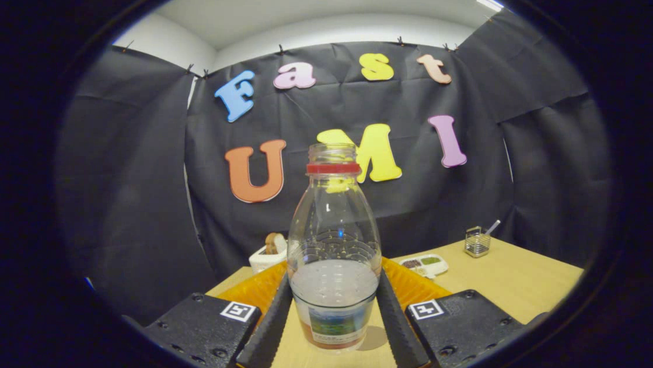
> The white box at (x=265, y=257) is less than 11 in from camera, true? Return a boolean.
false
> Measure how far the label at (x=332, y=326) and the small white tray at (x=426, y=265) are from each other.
~23.7 in
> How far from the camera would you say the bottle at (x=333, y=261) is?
~3.4 in
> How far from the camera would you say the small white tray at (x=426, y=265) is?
~20.9 in
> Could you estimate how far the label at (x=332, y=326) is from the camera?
~3.3 in
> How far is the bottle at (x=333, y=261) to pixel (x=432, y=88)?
~44.9 in
